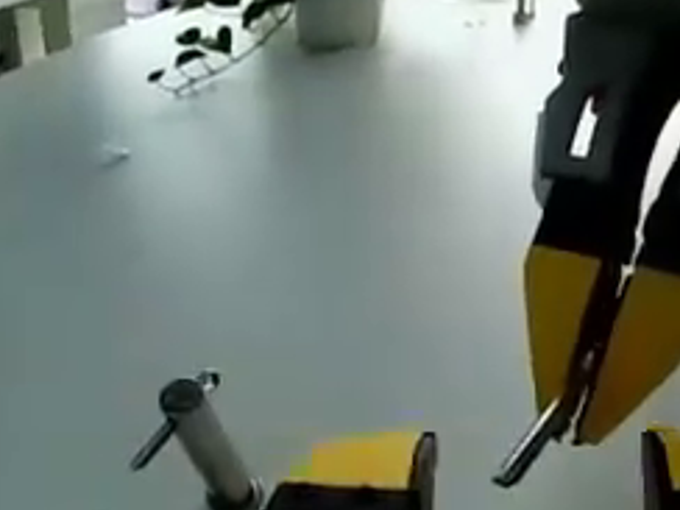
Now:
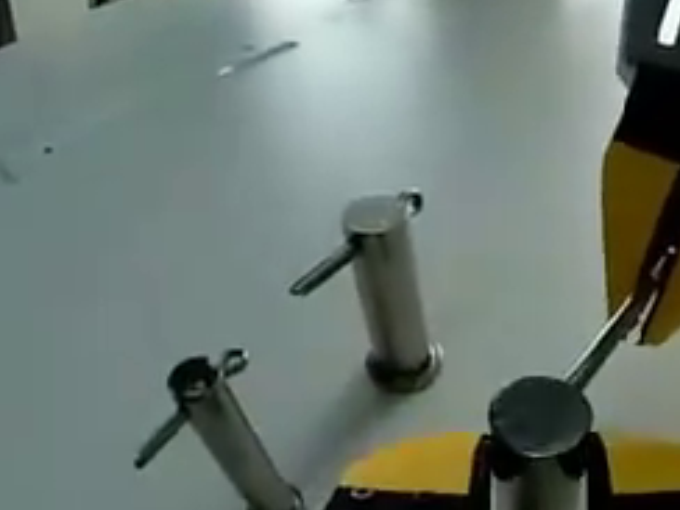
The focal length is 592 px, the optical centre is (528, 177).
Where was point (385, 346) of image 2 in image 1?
[216, 487]
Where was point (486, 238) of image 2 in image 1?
[293, 368]
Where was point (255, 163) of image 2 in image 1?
[98, 299]
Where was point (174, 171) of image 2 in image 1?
[31, 311]
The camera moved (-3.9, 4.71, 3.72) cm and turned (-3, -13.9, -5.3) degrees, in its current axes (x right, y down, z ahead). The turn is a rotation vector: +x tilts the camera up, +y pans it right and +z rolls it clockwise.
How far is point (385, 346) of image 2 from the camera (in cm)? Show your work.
In image 1: (216, 487)
Lens distortion: too large to triangulate
Depth ≈ 18.1 cm
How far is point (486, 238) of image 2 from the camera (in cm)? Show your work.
In image 1: (293, 368)
Lens distortion: too large to triangulate
Depth ≈ 26.3 cm
